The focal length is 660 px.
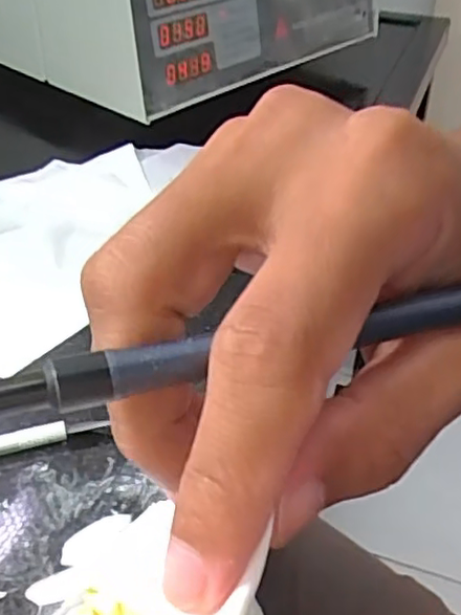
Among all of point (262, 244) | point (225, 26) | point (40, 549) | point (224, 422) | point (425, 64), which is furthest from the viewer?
point (425, 64)

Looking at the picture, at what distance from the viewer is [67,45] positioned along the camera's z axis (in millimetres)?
528

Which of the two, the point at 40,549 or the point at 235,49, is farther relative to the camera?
the point at 235,49

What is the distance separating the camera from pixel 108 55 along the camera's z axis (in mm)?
503

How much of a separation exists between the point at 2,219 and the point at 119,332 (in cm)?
30.4

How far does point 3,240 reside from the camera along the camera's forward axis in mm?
375

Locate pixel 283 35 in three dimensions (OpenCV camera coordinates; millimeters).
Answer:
(46, -238, 592)

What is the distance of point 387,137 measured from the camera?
0.116 meters

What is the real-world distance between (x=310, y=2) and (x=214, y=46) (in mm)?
128

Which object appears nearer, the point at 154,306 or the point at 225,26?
the point at 154,306

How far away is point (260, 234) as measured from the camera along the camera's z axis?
126 millimetres

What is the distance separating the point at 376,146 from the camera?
116 millimetres

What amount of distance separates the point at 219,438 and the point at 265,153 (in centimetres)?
5.6

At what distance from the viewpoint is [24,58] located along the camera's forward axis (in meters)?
0.581

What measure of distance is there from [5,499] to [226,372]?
0.587 ft

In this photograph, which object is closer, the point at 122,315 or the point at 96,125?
the point at 122,315

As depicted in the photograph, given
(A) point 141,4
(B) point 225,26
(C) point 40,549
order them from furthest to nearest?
(B) point 225,26
(A) point 141,4
(C) point 40,549

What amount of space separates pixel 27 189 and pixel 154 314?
356 millimetres

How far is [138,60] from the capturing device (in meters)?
0.484

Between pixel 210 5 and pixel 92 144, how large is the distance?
15.0 cm

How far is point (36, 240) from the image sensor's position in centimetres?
38.3

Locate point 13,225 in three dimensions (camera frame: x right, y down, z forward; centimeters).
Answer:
(-12.7, -4.7, 38.8)

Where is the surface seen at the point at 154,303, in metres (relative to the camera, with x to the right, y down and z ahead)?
(-0.013, -0.001, 0.115)
